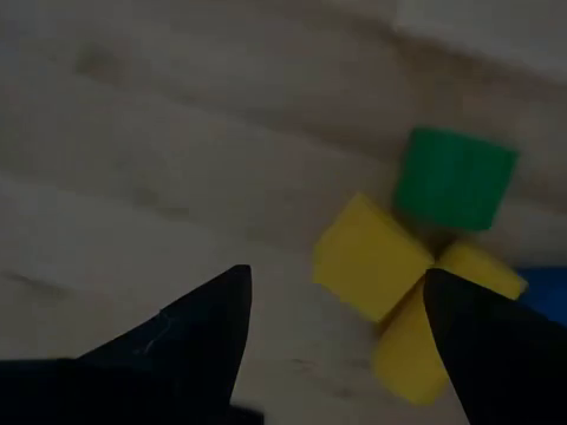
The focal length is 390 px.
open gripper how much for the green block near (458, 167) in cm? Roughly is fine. roughly 4cm
